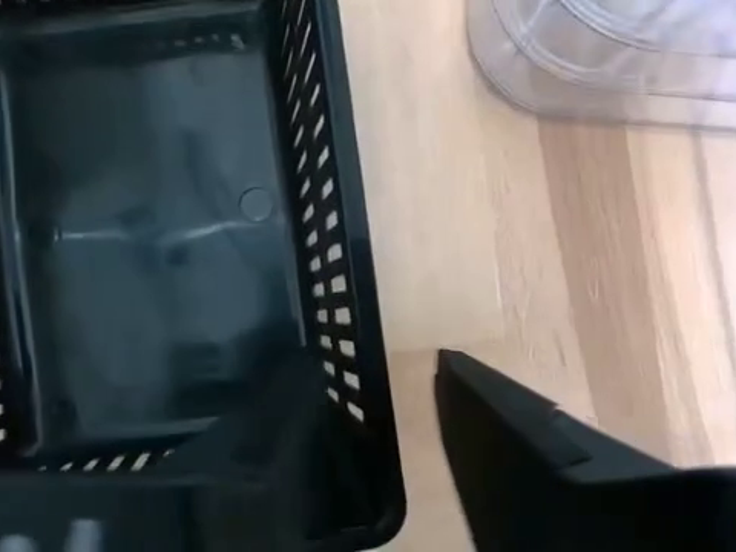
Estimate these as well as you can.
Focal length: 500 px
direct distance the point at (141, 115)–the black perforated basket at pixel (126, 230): 3 cm.
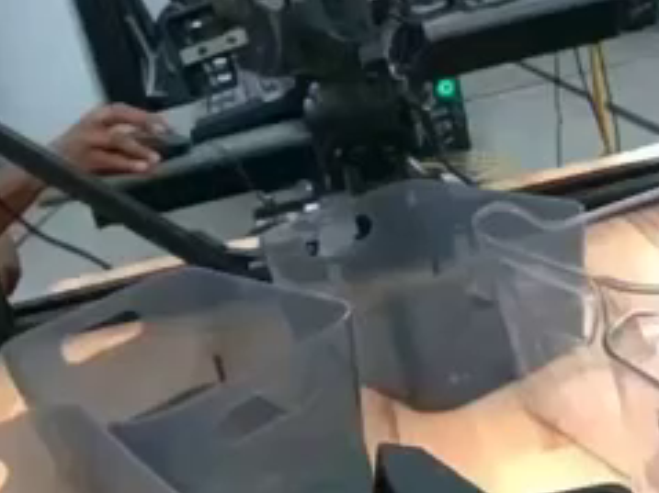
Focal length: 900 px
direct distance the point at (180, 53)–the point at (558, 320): 29 cm.
